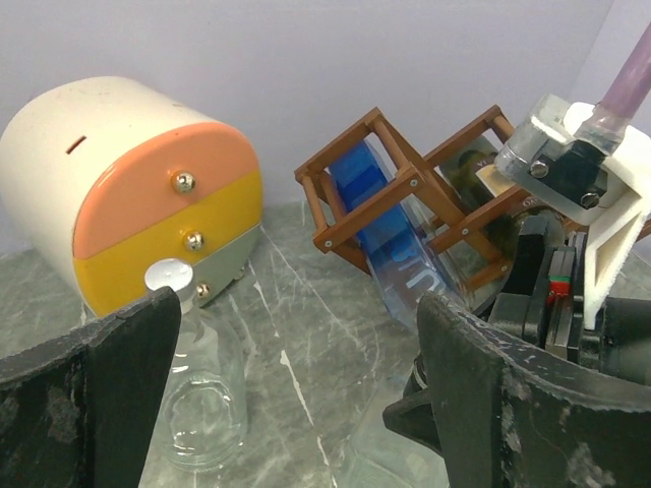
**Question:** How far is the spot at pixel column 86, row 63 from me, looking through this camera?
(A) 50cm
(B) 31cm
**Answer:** A

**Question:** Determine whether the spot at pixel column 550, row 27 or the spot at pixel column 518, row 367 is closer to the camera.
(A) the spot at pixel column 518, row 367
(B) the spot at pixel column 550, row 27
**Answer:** A

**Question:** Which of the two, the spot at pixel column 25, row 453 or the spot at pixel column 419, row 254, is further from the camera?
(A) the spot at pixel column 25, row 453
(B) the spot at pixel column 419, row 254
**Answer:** B

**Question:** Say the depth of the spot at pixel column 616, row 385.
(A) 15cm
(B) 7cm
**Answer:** B

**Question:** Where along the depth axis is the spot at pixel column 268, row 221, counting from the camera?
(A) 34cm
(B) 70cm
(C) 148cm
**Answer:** B

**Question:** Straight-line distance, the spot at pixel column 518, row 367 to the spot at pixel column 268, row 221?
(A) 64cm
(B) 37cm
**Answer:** A

